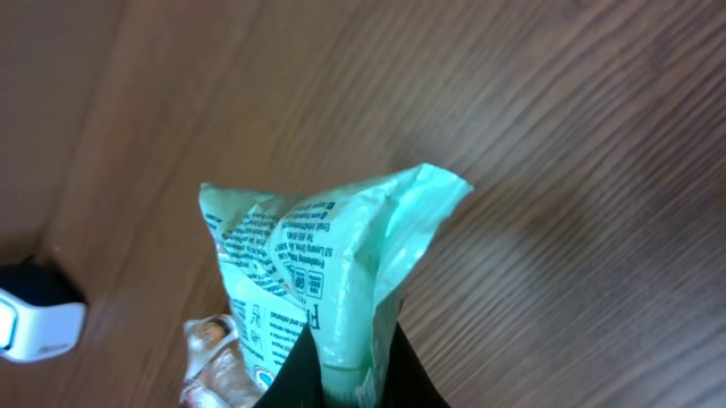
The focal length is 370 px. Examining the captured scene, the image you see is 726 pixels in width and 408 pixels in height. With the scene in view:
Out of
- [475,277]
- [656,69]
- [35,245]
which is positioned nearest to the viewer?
[656,69]

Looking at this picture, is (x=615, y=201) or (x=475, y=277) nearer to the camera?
(x=615, y=201)

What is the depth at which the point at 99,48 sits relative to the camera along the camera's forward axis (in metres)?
0.394

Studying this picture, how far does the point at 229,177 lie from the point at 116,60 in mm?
207

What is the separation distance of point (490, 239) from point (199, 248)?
0.904 feet

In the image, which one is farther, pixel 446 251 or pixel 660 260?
pixel 446 251

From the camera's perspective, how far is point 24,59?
0.357 meters

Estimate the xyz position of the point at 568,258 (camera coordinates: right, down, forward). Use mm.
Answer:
(124, 34, 217)

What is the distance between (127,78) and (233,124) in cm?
16.2

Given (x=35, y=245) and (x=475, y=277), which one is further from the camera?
(x=35, y=245)

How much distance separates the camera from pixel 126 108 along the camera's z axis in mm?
397

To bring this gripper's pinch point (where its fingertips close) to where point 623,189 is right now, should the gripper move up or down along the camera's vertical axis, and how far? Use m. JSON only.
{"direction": "up", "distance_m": 0.042}

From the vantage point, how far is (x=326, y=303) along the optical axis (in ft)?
0.235

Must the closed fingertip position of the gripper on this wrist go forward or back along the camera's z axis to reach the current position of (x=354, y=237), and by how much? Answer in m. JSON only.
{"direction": "back", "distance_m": 0.023}

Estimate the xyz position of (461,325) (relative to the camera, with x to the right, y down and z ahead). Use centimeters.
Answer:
(6.9, 8.4, 25.0)

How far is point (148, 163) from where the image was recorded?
38.8 centimetres

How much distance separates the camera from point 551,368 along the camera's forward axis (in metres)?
0.226

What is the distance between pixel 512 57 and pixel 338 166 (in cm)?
13.9

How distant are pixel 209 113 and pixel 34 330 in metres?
0.357

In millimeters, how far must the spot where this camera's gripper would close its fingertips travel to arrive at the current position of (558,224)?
173

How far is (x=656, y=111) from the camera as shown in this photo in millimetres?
193

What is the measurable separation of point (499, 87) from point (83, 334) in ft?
1.881

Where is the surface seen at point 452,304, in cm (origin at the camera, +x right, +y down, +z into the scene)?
(6.3, 7.0, 25.2)

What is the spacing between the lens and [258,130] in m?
0.317

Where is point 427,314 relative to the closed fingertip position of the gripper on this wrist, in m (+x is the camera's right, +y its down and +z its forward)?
(0.048, 0.045, 0.166)

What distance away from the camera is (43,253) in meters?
0.507

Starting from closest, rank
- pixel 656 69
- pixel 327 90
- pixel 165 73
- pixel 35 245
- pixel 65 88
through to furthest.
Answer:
pixel 656 69
pixel 327 90
pixel 165 73
pixel 65 88
pixel 35 245
